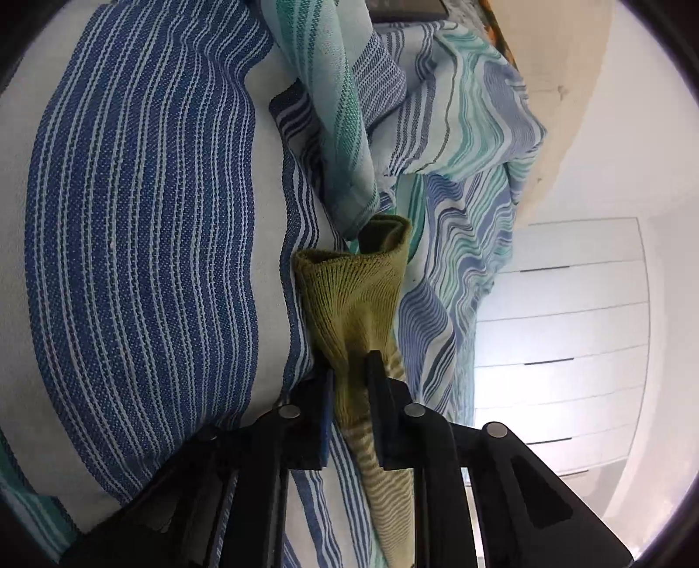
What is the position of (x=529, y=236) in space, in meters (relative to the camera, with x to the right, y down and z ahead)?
(1.590, -0.449, 1.921)

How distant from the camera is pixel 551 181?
0.794 metres

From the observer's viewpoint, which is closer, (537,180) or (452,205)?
(452,205)

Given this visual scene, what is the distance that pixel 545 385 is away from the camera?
1773 millimetres

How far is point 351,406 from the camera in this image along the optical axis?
0.101 m

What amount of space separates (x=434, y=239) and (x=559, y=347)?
2414 millimetres

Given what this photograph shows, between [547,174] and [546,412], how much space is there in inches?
83.32

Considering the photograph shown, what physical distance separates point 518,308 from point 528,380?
0.651 m

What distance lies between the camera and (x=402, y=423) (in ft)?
0.217

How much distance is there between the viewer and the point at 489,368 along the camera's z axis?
2045 millimetres

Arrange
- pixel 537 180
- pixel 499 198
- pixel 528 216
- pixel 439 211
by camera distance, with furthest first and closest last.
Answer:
pixel 528 216 > pixel 537 180 > pixel 499 198 > pixel 439 211

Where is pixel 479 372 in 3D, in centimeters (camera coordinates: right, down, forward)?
(116.5, 73.7, 208.9)

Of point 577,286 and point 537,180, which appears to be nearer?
point 537,180

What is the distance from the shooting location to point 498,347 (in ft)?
6.643

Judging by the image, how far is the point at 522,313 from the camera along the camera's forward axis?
193.8 cm

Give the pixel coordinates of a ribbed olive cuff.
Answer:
(349,292)

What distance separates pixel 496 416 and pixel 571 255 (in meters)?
1.579

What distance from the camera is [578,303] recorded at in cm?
168.4
